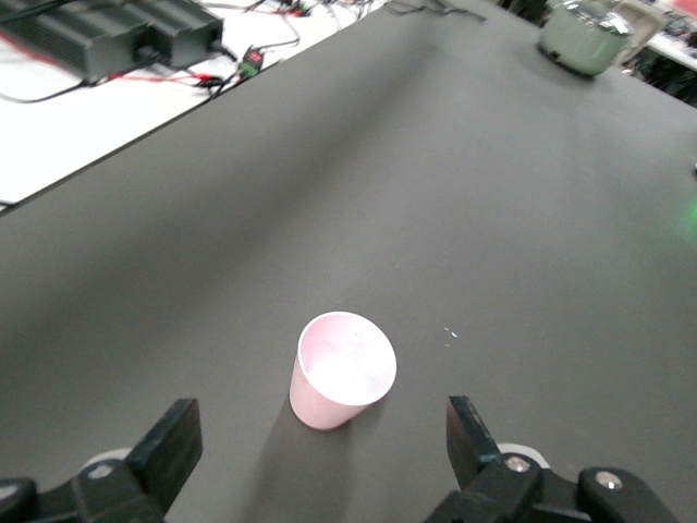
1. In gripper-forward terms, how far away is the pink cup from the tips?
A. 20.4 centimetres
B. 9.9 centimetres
A
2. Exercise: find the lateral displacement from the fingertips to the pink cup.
0.4 centimetres right
